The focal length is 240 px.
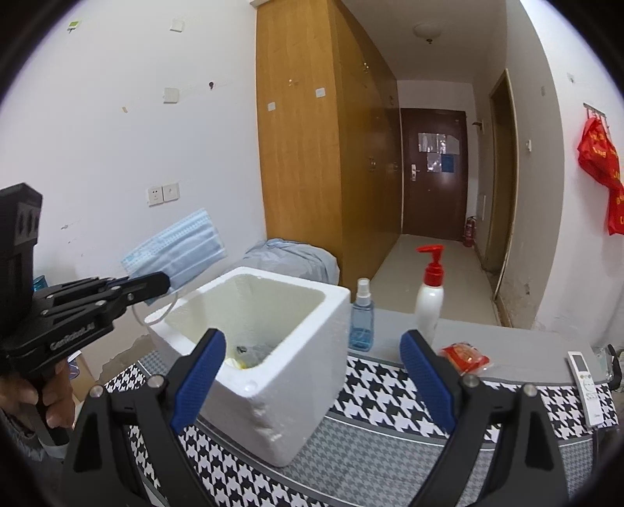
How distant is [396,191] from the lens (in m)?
3.006

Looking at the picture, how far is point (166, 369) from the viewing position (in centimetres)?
34.7

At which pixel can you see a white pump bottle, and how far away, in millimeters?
[429,296], 286 millimeters

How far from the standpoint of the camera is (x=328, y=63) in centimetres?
103.3

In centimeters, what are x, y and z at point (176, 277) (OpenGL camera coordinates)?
(-11.3, -1.0, -17.5)

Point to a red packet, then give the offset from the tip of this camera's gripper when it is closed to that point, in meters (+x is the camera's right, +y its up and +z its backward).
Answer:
(466, 357), offset (0.247, -0.112, -0.177)

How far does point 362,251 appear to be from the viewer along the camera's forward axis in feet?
6.104

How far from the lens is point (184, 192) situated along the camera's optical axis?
1.070 metres

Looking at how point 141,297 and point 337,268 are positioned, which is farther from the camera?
point 337,268

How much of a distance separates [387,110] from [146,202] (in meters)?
2.579

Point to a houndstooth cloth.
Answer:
[374, 394]

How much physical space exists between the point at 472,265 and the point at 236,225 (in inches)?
102.02

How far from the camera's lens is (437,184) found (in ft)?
10.234

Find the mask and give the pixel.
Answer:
(179, 250)

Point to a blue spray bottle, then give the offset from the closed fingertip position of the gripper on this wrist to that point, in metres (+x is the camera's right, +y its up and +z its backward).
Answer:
(360, 320), offset (0.078, -0.053, -0.249)

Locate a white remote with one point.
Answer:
(585, 382)

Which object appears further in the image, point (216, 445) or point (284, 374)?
point (216, 445)

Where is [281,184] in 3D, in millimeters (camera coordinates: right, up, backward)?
(-202, 537, -1511)

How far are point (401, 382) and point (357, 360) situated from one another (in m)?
0.085

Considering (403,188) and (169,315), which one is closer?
(169,315)

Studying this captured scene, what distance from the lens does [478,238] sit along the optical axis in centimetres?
267.9

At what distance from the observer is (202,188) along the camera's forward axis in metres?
1.165

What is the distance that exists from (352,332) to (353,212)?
1285 mm
